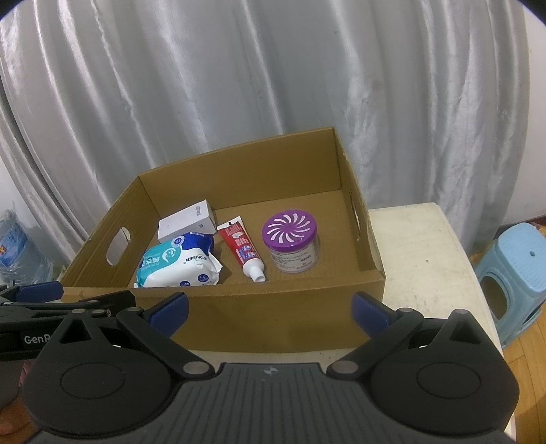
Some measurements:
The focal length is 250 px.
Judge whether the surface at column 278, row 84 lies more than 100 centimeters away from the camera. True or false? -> False
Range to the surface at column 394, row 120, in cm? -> Close to 44 centimeters.
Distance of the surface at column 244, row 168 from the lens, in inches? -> I'd estimate 15 inches.
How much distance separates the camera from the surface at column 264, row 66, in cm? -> The depth is 40 centimeters.
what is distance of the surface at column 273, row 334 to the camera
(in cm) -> 20 centimeters from the camera.
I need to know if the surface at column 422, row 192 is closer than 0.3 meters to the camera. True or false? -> False
